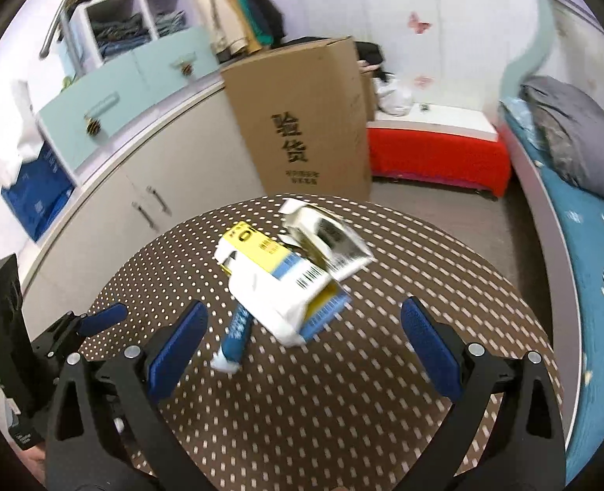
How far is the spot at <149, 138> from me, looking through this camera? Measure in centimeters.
56.2
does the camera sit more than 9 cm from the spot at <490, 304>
yep
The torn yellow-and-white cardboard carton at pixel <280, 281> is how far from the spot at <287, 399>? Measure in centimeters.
8.7
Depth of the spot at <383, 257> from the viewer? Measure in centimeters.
20.1
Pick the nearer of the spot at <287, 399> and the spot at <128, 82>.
spot at <287, 399>
